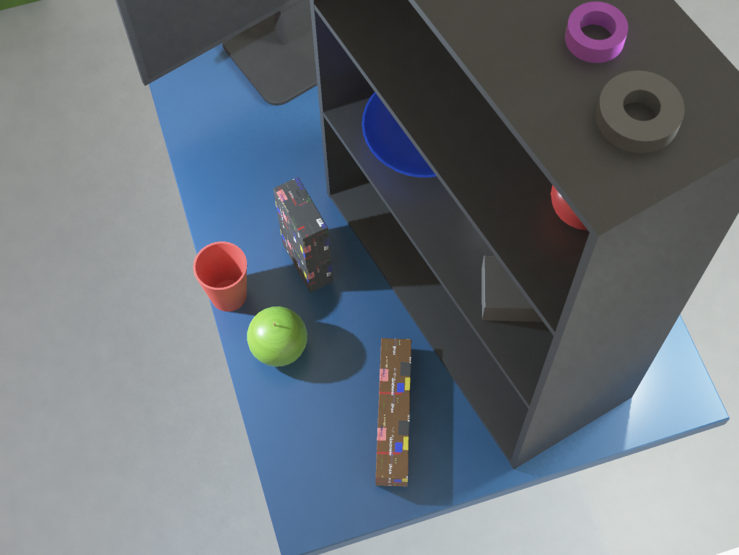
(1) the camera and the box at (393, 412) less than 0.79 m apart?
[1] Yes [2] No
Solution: 2
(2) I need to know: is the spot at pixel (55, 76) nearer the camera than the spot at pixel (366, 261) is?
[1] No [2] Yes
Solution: 1
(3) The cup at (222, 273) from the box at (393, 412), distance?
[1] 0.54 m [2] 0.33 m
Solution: 2
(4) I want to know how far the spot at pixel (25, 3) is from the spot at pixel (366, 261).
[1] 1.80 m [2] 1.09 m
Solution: 1
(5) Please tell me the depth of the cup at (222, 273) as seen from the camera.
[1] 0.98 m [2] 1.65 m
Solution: 2
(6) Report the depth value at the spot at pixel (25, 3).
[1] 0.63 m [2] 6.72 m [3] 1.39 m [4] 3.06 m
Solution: 4
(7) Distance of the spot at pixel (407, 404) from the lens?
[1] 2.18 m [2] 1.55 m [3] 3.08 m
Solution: 2
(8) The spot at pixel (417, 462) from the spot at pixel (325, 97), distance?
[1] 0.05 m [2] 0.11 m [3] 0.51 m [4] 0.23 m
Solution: 3
